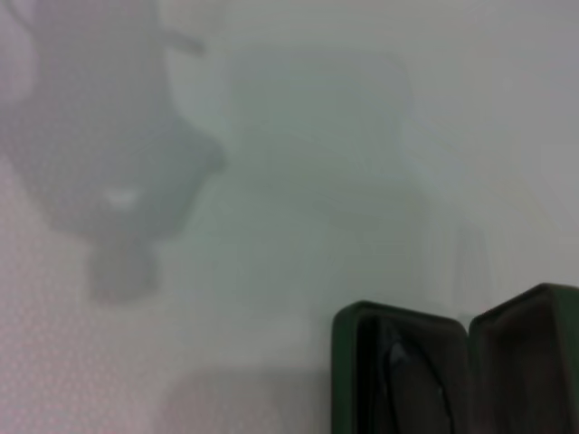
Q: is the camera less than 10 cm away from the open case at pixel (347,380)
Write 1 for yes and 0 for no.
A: 0
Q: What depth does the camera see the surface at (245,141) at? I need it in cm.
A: about 23.7 cm
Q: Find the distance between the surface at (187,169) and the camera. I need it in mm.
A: about 218 mm
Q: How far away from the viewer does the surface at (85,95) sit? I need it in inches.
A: about 8.2 in
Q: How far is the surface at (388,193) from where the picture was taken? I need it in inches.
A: about 10.6 in
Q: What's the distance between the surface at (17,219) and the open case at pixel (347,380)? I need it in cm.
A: about 12.7 cm
